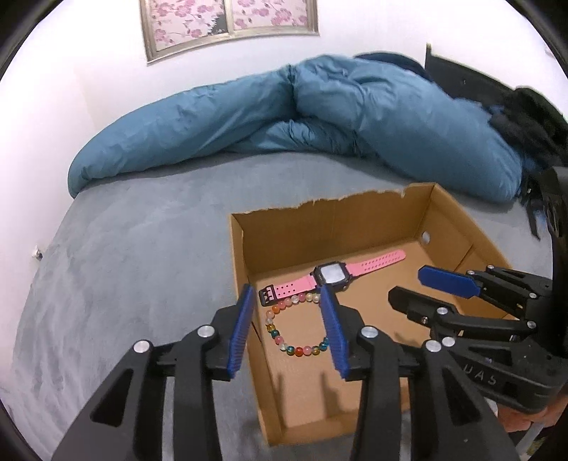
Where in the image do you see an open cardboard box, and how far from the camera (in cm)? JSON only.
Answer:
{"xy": [319, 231], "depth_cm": 27.1}

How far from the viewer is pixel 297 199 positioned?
42.8cm

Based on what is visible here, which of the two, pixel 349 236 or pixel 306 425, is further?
pixel 349 236

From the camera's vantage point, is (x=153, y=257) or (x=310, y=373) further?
(x=153, y=257)

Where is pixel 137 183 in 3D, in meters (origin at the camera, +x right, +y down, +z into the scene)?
(-0.422, -0.161, 0.511)

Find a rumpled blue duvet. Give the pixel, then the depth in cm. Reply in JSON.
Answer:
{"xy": [319, 117], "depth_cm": 50.2}

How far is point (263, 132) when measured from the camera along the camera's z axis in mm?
552

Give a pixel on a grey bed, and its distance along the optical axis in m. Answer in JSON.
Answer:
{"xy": [141, 231], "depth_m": 0.377}

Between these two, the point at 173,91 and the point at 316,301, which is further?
the point at 173,91

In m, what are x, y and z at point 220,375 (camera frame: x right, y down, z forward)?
(-0.022, 0.047, 0.063)

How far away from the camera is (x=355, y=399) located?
178 mm

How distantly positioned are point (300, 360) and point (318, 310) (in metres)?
0.069

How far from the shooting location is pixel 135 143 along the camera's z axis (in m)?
0.463

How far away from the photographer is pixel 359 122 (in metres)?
0.405

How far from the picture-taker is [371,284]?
11.08 inches

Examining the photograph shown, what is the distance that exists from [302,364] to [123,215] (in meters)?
0.490

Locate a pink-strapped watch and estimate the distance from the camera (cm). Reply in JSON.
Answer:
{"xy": [332, 275], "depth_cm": 27.7}

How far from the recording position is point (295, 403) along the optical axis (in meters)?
0.181

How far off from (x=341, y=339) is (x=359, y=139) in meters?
0.542

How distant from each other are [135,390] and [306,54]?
1982 mm

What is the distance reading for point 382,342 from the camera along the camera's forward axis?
0.221ft
